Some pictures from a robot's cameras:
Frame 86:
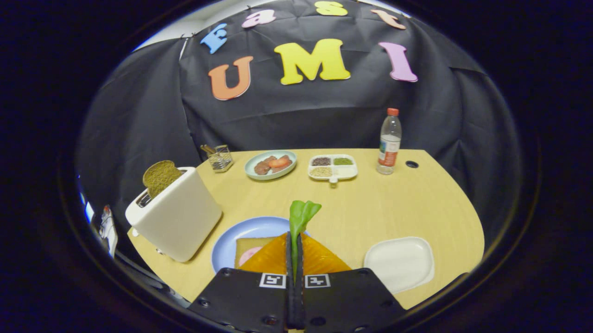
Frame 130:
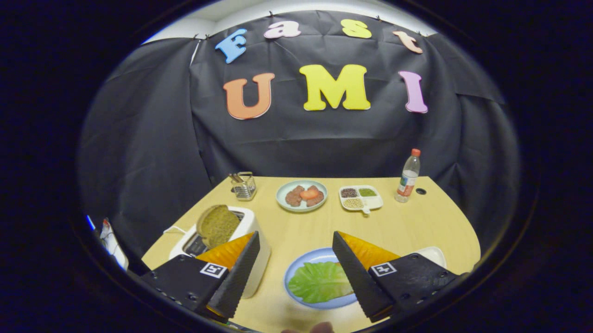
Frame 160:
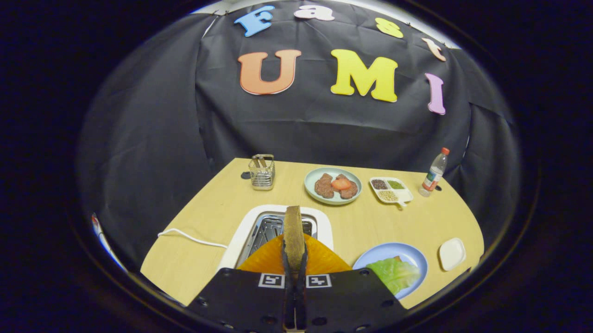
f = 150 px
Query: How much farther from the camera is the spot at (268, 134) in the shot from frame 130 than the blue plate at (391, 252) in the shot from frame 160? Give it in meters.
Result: 0.546 m
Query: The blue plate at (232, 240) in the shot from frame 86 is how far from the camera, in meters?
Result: 0.247 m
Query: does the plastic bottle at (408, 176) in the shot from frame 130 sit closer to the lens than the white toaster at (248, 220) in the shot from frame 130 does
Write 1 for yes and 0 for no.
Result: 0
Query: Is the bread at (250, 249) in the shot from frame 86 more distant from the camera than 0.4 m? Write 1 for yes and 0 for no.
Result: 0
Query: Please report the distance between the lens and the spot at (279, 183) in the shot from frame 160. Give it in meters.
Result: 0.530 m
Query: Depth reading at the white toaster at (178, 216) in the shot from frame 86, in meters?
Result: 0.198 m
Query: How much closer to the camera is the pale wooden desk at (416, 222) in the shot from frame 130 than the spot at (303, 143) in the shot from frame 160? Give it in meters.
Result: 0.383 m
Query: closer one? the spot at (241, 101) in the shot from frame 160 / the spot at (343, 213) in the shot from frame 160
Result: The spot at (343, 213) in the shot from frame 160
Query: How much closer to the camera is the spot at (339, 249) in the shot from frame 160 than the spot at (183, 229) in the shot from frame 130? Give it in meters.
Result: 0.093 m
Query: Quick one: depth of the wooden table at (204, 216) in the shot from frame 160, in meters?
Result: 0.342 m
